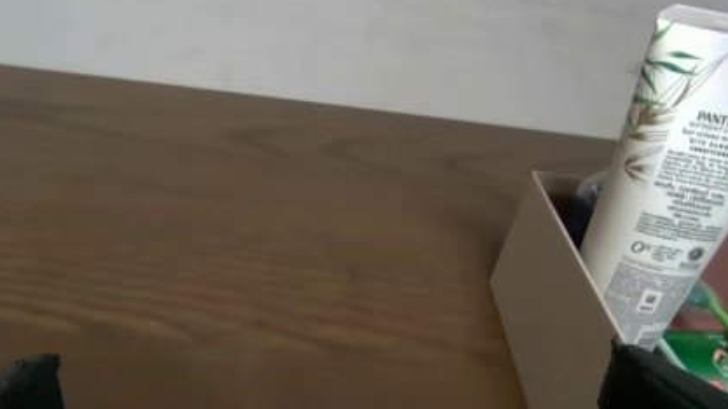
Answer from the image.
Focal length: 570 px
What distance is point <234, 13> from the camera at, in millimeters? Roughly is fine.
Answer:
554 mm.
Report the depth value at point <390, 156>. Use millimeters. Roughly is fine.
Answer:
542 mm.
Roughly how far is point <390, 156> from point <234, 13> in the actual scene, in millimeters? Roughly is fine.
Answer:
213 mm.
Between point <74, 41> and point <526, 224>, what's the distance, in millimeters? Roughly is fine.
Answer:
477 mm.
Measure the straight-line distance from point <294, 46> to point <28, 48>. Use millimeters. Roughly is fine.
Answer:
274 mm.
